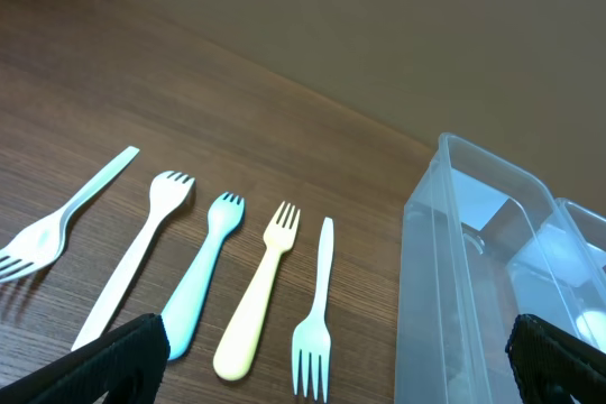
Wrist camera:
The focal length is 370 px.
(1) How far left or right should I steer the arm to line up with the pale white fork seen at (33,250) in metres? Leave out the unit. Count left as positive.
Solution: +0.183
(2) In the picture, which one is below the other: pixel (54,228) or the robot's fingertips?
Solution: the robot's fingertips
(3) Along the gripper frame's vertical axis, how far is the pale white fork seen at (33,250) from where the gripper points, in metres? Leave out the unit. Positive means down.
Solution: +0.048
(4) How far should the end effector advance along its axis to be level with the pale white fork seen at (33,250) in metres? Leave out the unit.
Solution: 0.109
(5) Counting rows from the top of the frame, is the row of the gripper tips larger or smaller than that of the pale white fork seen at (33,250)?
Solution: larger
